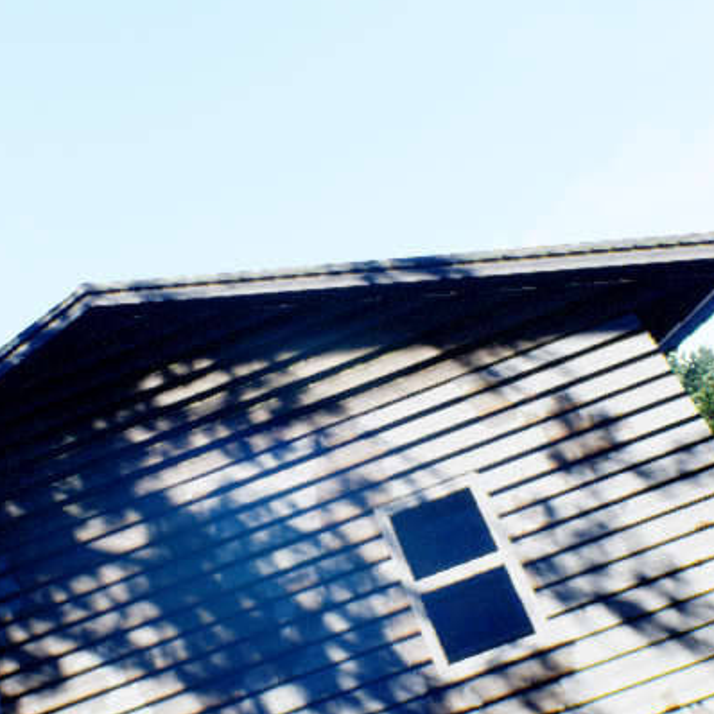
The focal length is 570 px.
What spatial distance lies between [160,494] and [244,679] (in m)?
1.95

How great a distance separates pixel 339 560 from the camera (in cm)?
524

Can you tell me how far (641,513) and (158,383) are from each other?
487 centimetres

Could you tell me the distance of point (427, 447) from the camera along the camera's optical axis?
5.65 metres

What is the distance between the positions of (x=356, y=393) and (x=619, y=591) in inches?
116

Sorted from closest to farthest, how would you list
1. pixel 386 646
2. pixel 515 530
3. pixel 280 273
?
pixel 386 646, pixel 515 530, pixel 280 273

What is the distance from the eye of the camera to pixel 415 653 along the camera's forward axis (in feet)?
16.1

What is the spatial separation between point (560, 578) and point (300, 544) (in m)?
2.34

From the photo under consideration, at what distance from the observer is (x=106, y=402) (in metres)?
5.99

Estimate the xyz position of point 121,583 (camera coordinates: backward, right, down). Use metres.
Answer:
(-5.21, -2.32, 2.23)

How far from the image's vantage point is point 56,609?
16.8 ft

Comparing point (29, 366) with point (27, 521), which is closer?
point (27, 521)

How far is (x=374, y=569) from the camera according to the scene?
5198 mm

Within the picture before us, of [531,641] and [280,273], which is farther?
[280,273]

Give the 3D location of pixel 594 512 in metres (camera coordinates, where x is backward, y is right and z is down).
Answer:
(-5.35, 2.12, 1.43)

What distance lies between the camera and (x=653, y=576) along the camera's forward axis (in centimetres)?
511

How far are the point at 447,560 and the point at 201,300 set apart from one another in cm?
1116

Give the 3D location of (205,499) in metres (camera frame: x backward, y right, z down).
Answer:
(-5.52, -1.54, 1.45)

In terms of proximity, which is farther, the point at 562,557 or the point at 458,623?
the point at 458,623

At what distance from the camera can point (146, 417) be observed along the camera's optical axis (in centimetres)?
590

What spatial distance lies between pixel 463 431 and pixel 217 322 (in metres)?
2.88

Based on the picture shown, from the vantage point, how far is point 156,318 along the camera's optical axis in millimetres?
6379

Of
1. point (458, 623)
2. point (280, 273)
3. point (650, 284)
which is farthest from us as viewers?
point (458, 623)
